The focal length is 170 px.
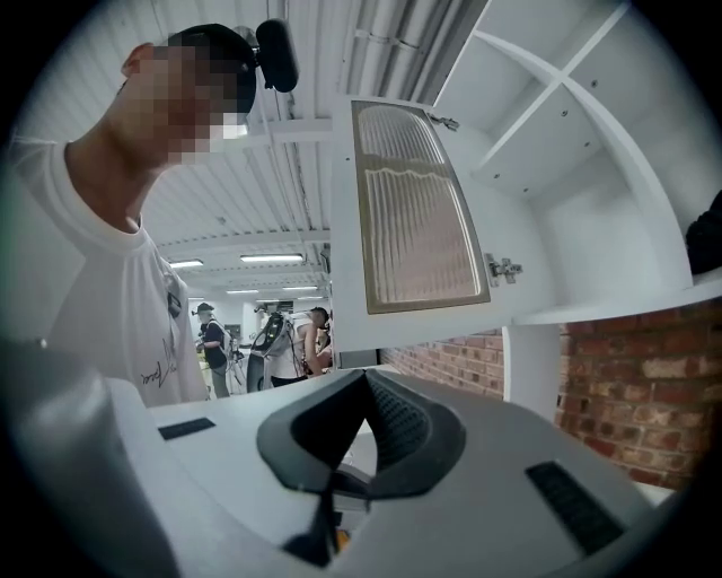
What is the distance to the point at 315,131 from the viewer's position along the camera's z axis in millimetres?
1075

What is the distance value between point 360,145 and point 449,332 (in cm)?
37.6

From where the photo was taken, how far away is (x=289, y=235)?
9.368 feet

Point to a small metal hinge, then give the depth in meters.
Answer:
(503, 268), 0.267 meters

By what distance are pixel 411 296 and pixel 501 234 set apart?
0.245 m

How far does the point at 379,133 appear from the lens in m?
0.299

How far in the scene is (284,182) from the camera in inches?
68.93

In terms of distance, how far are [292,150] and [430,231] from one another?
185.8 cm

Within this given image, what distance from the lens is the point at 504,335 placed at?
25.7cm

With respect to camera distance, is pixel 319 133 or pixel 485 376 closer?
pixel 485 376

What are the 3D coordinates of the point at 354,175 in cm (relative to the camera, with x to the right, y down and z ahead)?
(-1.7, -19.0, 26.5)

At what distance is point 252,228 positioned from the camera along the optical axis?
8.443 feet

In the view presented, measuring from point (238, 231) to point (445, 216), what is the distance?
3442 mm

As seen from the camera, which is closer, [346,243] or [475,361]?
[346,243]

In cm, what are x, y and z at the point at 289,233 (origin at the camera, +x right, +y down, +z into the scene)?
(-135.7, -95.1, 286.1)

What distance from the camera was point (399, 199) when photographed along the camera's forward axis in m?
0.267

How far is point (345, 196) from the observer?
0.254 m

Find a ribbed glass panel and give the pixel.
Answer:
(417, 215)

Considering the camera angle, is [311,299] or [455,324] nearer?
[455,324]
